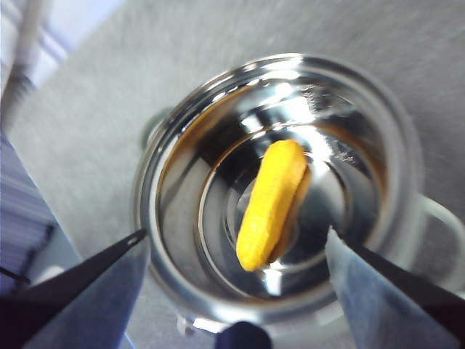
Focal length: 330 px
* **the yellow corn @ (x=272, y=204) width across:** 39 mm
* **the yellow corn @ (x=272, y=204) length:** 134 mm
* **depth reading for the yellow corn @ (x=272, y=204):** 301 mm
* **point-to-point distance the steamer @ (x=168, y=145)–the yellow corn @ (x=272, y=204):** 119 mm
